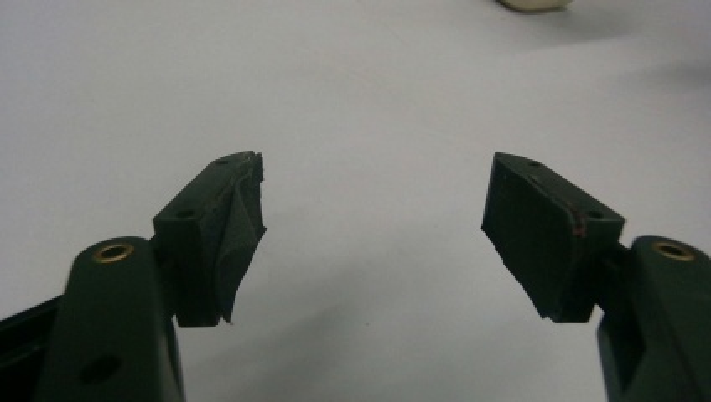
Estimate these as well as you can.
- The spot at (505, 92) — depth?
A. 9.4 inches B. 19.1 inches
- A
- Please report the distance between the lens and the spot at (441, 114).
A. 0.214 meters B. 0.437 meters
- A
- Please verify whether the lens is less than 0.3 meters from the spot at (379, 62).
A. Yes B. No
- A
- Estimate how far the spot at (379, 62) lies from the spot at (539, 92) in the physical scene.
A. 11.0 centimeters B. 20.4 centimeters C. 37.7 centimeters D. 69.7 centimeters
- A
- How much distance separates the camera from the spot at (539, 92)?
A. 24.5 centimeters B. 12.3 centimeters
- A
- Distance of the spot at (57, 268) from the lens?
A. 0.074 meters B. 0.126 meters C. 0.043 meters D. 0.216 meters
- B
